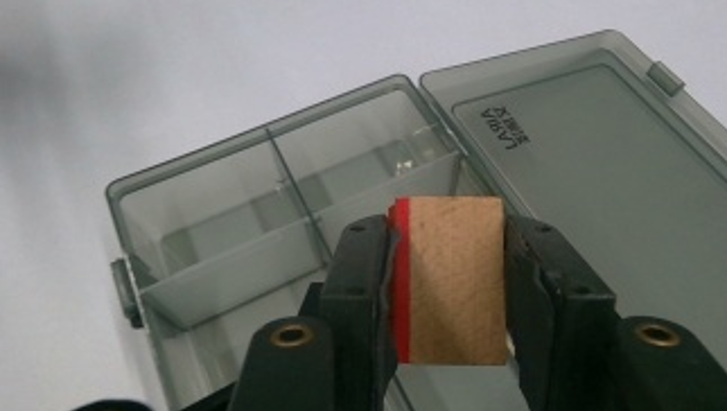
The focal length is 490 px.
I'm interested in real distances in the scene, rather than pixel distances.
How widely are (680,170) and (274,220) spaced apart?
0.640 ft

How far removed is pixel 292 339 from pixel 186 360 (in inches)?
5.69

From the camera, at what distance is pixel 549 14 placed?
0.29 m

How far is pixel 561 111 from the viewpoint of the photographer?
24.0 cm

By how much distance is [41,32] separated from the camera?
303 millimetres

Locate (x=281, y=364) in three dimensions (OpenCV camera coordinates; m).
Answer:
(-0.010, 0.020, 0.062)

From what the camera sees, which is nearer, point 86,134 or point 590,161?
point 590,161

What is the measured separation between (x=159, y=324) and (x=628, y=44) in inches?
10.58

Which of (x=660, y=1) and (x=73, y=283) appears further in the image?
(x=660, y=1)

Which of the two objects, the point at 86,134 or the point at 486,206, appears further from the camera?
the point at 86,134

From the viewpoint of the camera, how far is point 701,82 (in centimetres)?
26.3

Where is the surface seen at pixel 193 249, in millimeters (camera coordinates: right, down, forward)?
(-75, 20, 223)

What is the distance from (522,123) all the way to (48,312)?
224 millimetres

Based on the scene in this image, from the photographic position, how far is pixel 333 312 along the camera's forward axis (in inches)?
2.84

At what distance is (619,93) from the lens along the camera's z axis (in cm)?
25.1

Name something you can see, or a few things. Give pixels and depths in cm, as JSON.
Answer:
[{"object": "wooden block", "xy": [452, 281], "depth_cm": 9.0}]

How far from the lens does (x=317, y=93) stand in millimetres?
269

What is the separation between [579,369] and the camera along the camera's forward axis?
7.0 cm
